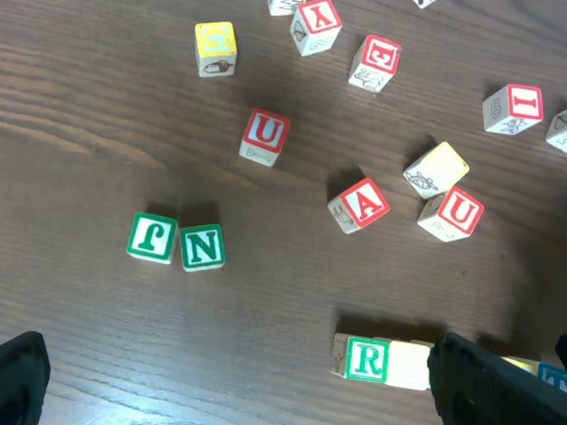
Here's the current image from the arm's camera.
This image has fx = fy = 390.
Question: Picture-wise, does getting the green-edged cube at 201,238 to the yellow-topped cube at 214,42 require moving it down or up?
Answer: up

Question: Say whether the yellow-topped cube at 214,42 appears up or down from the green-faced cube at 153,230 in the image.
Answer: up

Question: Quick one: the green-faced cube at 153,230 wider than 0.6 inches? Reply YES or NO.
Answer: YES

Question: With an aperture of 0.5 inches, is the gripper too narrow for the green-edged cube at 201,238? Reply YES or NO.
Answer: YES

